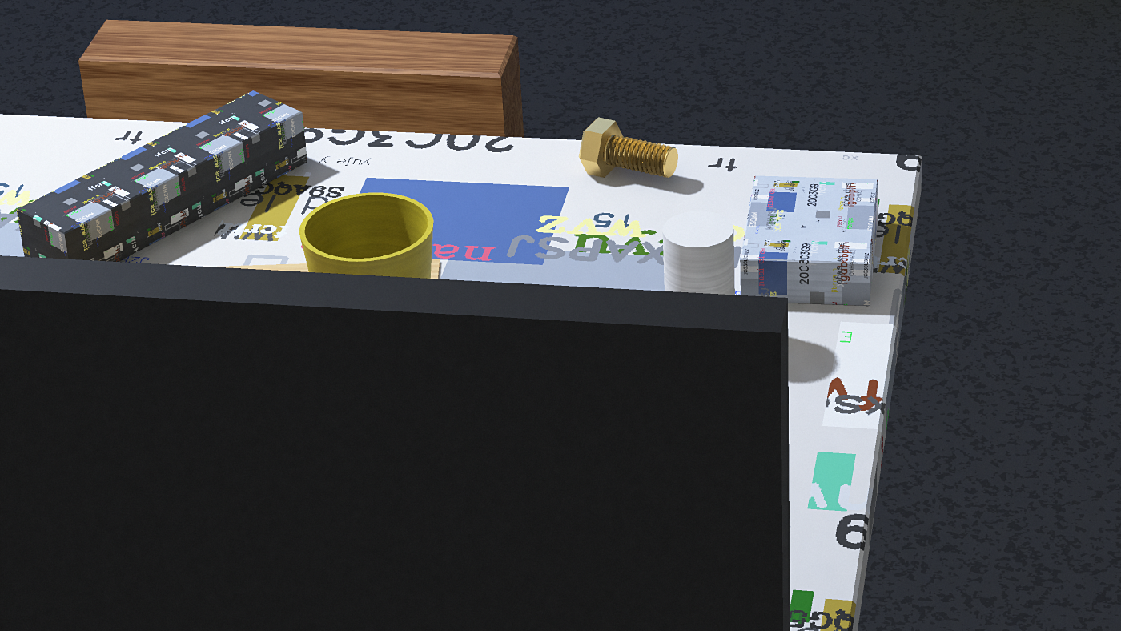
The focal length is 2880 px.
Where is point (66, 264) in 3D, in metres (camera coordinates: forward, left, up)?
(0.931, 0.159, 0.016)

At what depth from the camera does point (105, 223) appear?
1709 millimetres

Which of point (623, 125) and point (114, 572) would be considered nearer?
point (114, 572)

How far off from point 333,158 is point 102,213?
0.180 metres

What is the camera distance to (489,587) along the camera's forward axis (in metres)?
0.950

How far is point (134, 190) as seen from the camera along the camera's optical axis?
5.662 feet

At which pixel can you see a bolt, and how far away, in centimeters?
(623, 152), 177.6 centimeters

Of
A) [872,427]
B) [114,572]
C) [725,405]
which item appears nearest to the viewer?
[725,405]

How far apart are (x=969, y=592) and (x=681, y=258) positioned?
4.145 feet

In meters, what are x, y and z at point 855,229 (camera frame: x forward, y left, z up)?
(1.667, -0.171, 0.050)

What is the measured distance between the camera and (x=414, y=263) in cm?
155.1

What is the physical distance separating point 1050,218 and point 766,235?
5.719ft

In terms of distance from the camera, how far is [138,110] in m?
3.296

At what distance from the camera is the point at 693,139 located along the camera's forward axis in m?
3.547

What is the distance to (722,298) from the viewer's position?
35.22 inches

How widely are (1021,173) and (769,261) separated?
1.851 metres

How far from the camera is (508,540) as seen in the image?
0.938m
